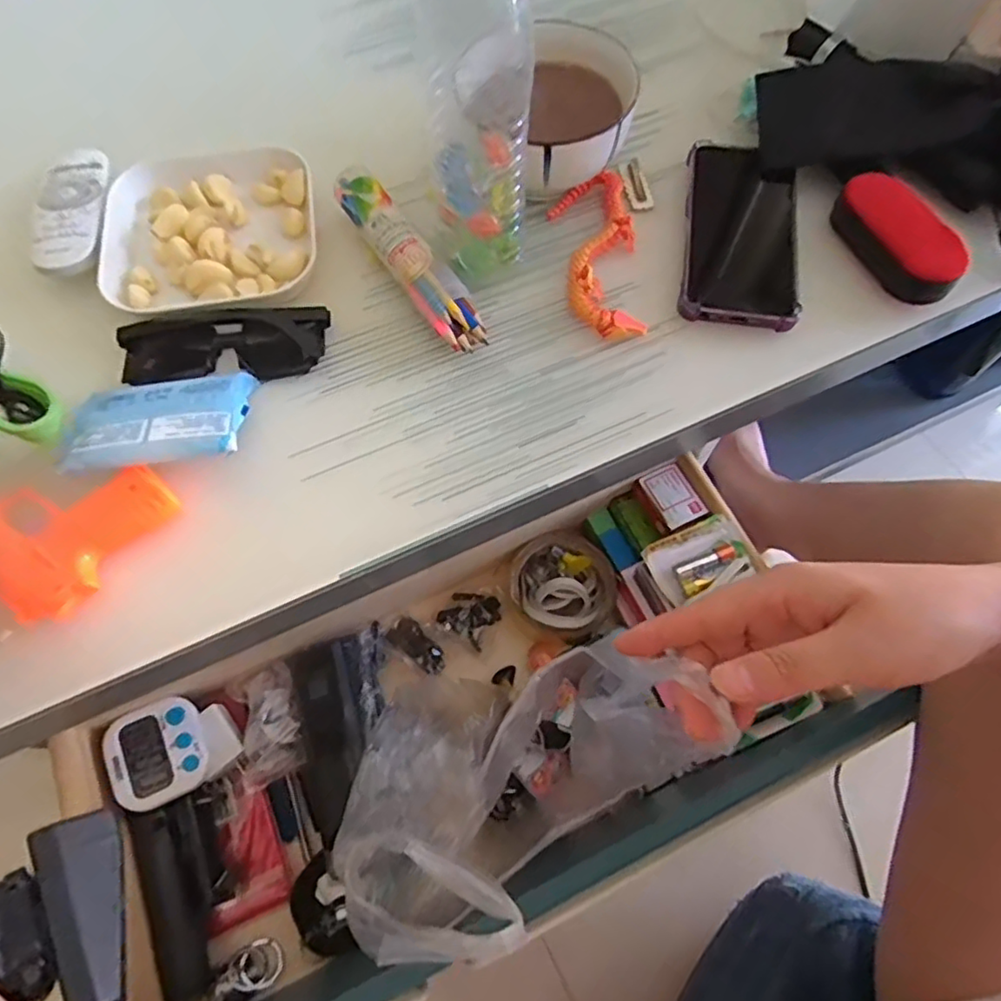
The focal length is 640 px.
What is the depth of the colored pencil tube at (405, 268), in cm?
43.3
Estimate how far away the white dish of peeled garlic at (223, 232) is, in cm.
45.7
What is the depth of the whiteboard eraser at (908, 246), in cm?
42.8
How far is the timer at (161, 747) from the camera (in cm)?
47.2
